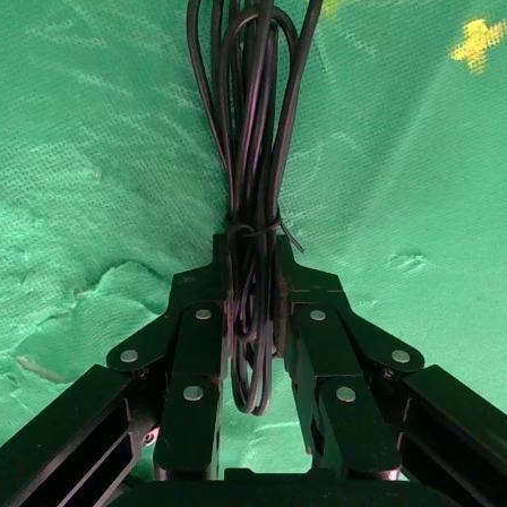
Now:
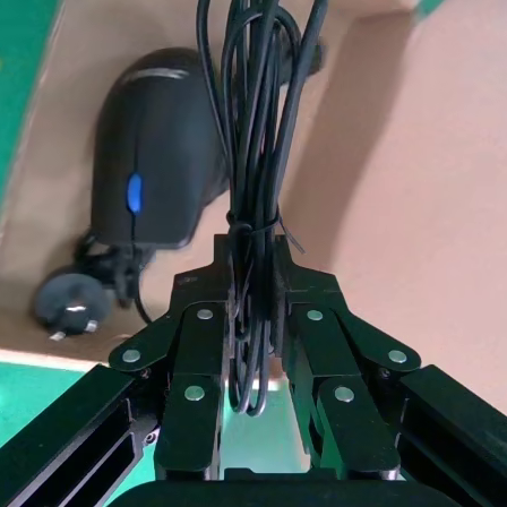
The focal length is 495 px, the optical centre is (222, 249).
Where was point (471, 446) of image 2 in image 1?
on the gripper
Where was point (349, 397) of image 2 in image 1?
on the gripper
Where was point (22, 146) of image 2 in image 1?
out of view
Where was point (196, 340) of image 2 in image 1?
on the gripper
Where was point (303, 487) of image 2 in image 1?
on the gripper
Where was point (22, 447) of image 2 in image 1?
on the gripper
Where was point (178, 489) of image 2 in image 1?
on the gripper
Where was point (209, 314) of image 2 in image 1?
on the gripper
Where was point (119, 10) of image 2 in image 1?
out of view
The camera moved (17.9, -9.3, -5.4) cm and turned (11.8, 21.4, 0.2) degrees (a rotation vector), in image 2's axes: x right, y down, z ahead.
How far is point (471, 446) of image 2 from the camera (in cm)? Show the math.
In image 1: it moves with the camera, so can't triangulate
Depth ≈ 8.0 cm
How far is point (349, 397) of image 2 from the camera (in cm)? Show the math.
In image 1: it moves with the camera, so can't triangulate
Depth ≈ 8.6 cm
